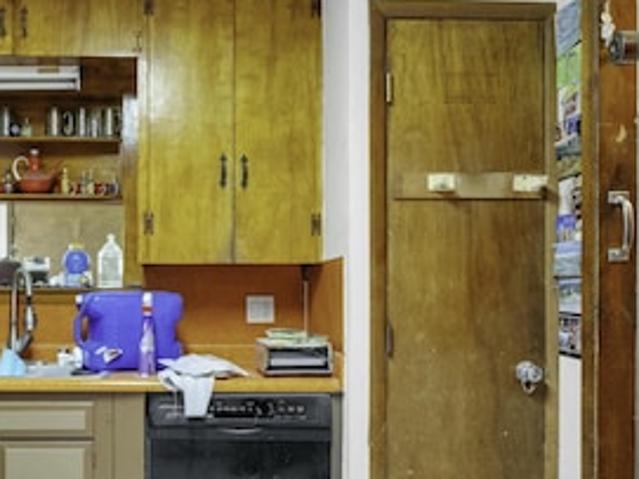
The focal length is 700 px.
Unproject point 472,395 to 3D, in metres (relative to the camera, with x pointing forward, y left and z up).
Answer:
(2.47, -0.49, -0.53)

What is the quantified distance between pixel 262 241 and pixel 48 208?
1.00 m

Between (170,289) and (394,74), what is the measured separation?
49.7 inches

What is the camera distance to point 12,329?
2.80 meters

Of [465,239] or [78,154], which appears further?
[78,154]

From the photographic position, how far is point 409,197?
8.21 feet

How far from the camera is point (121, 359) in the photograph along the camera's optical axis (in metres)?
2.64

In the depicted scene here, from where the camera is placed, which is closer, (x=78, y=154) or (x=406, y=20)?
(x=406, y=20)

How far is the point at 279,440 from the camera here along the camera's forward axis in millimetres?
2380

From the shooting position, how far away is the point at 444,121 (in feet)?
8.39

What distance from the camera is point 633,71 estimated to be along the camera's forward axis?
241 cm

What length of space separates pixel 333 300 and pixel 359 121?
0.65m

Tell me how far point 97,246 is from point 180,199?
0.54m

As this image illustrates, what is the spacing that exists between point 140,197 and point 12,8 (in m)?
0.89

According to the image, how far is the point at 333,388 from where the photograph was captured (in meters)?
2.42

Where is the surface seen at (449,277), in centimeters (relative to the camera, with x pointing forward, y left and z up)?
(250, -41, -14)

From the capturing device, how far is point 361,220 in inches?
97.4

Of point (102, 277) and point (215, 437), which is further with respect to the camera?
point (102, 277)

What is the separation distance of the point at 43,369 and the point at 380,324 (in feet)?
4.41

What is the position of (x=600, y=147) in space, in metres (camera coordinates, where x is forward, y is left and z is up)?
(2.36, -0.80, 0.26)

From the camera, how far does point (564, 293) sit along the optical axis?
2.46 meters
